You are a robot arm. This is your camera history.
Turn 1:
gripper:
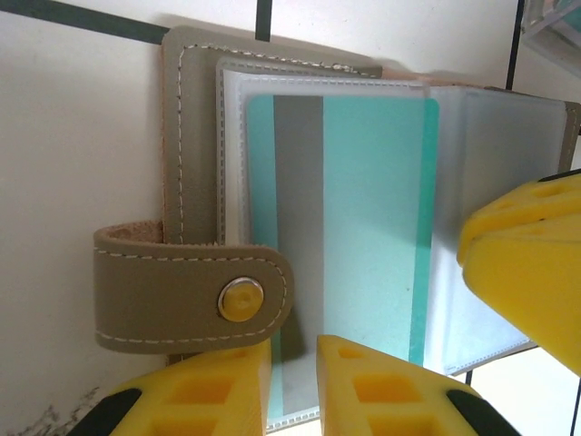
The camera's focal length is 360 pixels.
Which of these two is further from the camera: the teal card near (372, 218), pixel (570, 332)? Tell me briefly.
The teal card near (372, 218).
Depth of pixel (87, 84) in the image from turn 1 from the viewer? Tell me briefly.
Estimated at 72 mm.
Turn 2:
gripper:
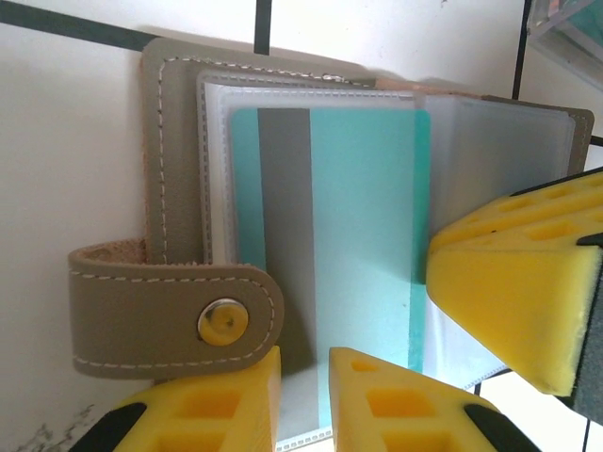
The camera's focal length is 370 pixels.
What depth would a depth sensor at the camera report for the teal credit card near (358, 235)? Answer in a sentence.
The teal credit card near (358, 235) sits about 97 mm away.
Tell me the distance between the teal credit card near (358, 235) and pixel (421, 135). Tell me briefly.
approx 33 mm
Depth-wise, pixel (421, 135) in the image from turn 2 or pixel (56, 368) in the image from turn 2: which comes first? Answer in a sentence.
The nearer one is pixel (56, 368) in the image from turn 2.
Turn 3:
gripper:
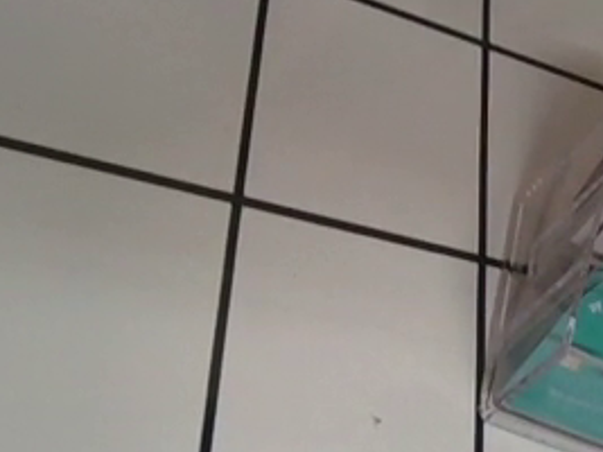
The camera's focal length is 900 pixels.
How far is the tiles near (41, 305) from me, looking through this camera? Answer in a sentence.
It's roughly 277 mm from the lens.
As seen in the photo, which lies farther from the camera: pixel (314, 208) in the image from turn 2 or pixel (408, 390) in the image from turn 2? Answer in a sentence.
That's pixel (314, 208) in the image from turn 2.
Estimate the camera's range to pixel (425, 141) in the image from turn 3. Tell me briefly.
Roughly 353 mm.
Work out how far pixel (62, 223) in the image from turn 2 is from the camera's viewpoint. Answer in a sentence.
That's 75 mm.
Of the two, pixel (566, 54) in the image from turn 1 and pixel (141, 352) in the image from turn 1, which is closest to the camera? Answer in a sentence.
Pixel (141, 352) in the image from turn 1 is closest.
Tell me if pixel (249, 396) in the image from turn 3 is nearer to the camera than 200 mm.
no
